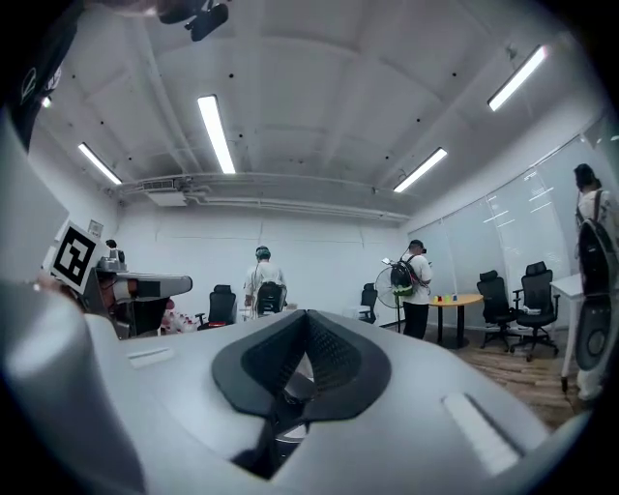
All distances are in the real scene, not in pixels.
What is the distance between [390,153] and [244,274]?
422.8 centimetres

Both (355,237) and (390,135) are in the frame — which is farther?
(355,237)

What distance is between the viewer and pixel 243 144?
2.462 meters

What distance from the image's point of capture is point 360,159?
3.048m

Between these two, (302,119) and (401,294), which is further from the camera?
(302,119)

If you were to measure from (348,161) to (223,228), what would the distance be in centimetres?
331.1

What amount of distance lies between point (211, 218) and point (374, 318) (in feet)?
14.024

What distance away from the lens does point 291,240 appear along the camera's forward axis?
3.319 metres

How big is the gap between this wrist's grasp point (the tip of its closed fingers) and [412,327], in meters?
2.331

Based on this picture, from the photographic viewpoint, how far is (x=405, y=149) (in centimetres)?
249.1

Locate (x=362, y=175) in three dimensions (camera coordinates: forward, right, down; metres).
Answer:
(3.557, 1.432, -1.787)

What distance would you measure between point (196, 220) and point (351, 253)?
12.685ft

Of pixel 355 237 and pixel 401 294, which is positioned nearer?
pixel 401 294

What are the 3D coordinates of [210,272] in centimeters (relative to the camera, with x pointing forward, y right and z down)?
(275.6, -209.4, 63.4)

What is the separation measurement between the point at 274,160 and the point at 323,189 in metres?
1.470

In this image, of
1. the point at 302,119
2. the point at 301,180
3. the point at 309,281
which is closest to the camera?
the point at 302,119

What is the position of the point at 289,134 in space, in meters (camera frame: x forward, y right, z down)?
(2.452, -0.362, -2.095)

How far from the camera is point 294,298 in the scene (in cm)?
296.4

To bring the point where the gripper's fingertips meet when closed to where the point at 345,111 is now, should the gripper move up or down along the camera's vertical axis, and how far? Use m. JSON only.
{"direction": "up", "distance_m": 2.227}

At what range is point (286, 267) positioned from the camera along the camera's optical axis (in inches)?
122.91

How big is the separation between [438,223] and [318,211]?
2933mm

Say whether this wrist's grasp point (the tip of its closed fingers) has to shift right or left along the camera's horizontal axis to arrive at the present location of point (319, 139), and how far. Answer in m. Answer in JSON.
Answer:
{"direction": "right", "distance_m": 0.235}

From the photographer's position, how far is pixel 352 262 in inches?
136.35

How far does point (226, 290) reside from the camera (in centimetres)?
258.5

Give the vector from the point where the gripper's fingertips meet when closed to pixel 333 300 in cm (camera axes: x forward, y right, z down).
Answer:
(300.1, 56.2, 123.4)

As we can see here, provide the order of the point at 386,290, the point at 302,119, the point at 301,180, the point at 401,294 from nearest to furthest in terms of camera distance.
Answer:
1. the point at 401,294
2. the point at 302,119
3. the point at 386,290
4. the point at 301,180

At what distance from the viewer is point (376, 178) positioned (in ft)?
11.806
